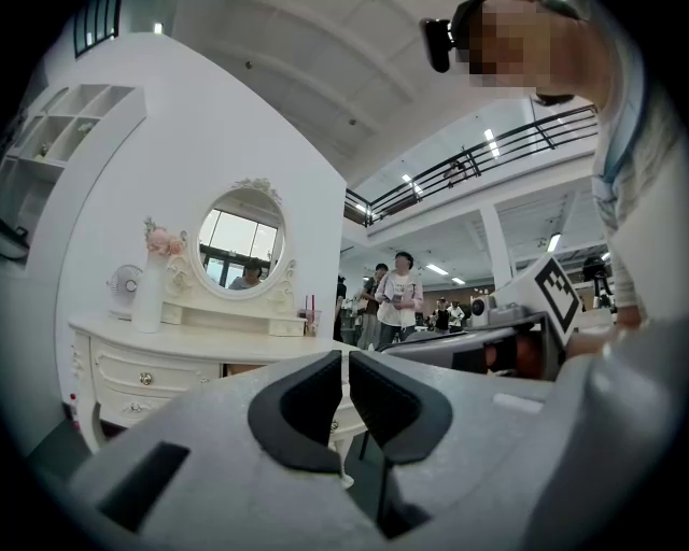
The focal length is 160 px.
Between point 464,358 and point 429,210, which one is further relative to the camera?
point 429,210

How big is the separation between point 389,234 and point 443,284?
3.696 meters

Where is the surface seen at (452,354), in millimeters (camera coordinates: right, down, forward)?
(70, 54, 87)

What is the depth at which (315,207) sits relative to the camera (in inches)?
42.65

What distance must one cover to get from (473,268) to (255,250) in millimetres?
6054

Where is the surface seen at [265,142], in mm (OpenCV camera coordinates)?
(-530, -873, 861)

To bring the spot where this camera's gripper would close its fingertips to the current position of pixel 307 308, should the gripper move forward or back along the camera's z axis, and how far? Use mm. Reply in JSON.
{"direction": "forward", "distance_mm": 825}

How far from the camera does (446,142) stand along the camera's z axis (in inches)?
107.74

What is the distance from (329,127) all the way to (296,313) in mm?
5012

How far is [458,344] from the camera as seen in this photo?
0.291 feet

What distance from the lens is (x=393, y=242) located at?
352.4 cm

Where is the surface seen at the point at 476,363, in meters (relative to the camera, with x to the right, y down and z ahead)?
(0.085, 0.059, 0.079)

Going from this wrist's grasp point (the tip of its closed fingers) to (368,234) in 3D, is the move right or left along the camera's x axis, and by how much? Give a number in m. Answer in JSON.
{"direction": "right", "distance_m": 0.584}

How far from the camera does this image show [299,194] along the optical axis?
1.002 m

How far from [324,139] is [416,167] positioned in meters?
2.695

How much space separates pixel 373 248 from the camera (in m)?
3.852

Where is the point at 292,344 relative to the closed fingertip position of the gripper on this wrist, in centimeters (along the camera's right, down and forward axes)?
(-20.8, 22.9, 47.1)

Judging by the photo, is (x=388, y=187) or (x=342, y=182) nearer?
(x=342, y=182)

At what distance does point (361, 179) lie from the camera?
4064 millimetres

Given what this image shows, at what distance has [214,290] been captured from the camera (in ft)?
2.093

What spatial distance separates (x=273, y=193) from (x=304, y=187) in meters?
0.242

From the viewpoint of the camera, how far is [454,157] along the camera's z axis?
234.0 cm

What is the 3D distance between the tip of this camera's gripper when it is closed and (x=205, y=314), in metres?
0.783

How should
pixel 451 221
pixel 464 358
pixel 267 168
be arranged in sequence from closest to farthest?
1. pixel 464 358
2. pixel 267 168
3. pixel 451 221

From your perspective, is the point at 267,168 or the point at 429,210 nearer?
the point at 267,168

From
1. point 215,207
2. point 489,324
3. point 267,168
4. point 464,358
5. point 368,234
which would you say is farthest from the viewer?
point 368,234

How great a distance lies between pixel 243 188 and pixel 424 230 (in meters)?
2.893
